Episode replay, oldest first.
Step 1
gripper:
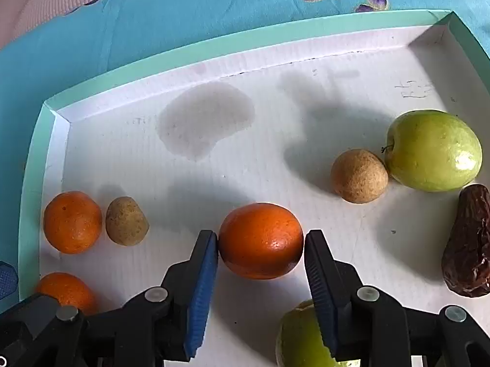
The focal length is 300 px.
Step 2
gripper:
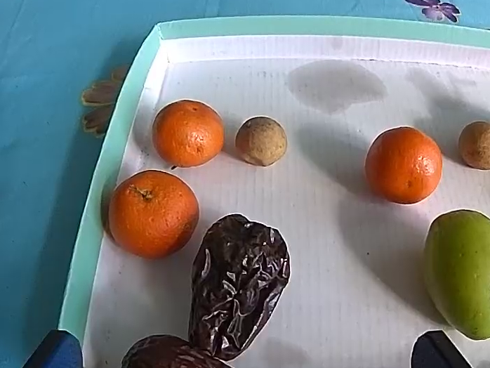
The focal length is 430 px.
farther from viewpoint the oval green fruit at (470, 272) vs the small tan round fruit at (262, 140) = The small tan round fruit.
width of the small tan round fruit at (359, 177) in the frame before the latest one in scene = 1.0 inches.
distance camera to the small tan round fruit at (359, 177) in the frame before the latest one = 4.9 inches.
